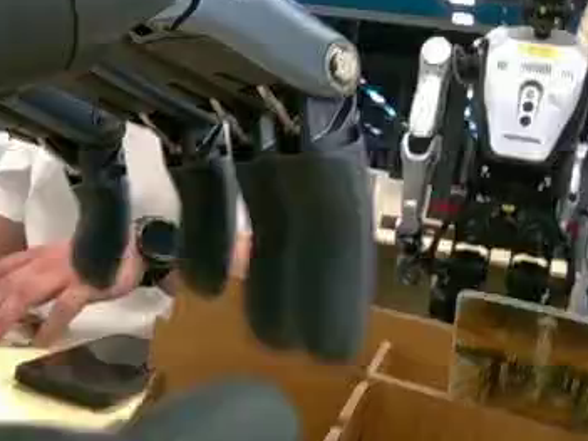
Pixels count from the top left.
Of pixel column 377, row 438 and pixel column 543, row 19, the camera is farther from pixel column 543, row 19.
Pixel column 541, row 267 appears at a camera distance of 2.13 m.
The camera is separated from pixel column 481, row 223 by 2.11 m.
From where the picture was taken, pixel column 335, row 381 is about 0.30 m away.
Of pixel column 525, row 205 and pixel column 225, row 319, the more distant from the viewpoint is pixel column 525, row 205.
